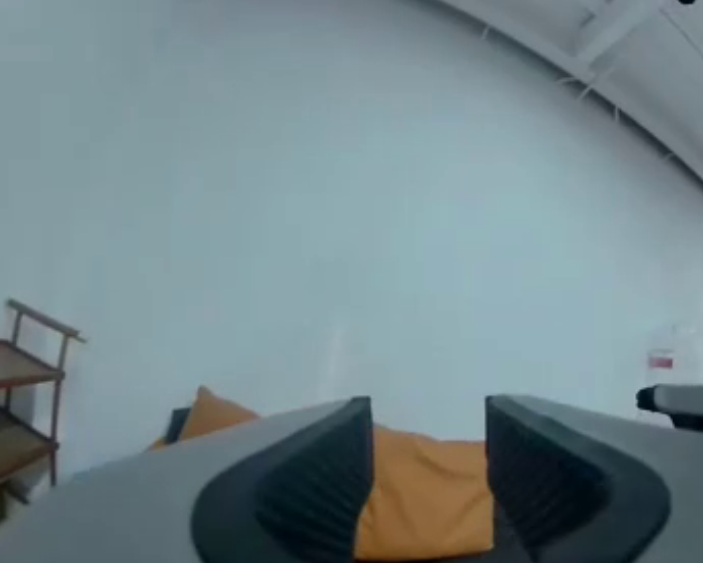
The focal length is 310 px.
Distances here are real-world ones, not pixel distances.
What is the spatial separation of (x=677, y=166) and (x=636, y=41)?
1.300 meters

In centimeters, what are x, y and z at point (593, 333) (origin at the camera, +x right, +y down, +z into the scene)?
(117.7, 29.0, 121.6)

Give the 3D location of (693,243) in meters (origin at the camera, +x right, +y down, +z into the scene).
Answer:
(2.637, -0.238, 1.468)

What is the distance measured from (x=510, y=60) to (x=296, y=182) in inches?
57.84

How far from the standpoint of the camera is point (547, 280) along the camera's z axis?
1.211 m

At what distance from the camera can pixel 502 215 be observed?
1218mm

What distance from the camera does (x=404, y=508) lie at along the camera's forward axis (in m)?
0.755

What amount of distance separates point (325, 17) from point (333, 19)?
0.042m

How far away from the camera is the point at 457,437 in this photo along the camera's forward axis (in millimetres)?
1067

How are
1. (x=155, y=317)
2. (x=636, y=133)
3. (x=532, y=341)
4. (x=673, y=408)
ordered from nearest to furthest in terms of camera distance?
(x=673, y=408) → (x=155, y=317) → (x=532, y=341) → (x=636, y=133)

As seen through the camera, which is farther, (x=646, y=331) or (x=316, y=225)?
(x=646, y=331)

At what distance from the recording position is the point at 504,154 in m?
1.266

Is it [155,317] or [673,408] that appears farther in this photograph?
[155,317]

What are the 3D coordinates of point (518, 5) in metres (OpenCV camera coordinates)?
(0.882, -1.611, 1.189)

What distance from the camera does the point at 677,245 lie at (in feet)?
4.653

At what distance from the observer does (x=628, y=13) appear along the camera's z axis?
2.579 ft

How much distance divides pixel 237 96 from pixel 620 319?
2137 mm

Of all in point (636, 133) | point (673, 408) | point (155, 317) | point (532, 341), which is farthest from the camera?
point (636, 133)

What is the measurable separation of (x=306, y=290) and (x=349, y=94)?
83.8 cm

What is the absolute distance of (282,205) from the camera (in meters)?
1.096

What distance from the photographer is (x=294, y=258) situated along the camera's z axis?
1081 mm

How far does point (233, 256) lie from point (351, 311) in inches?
17.42
